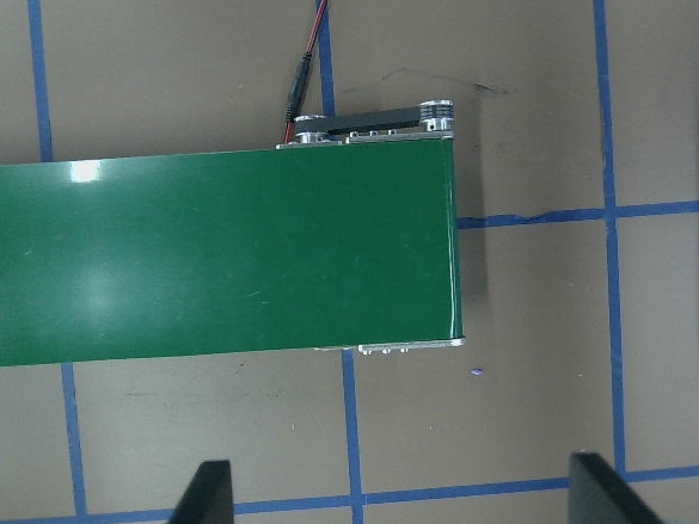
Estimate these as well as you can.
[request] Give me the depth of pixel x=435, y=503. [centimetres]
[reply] around 49.0 centimeters
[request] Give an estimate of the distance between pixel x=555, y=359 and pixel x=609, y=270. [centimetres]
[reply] around 9.2 centimeters
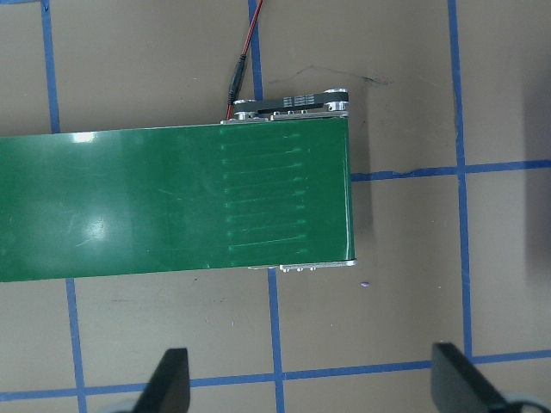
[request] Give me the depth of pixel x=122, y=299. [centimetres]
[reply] around 48.0 centimeters
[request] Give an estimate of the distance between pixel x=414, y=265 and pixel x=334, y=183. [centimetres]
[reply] around 16.3 centimeters
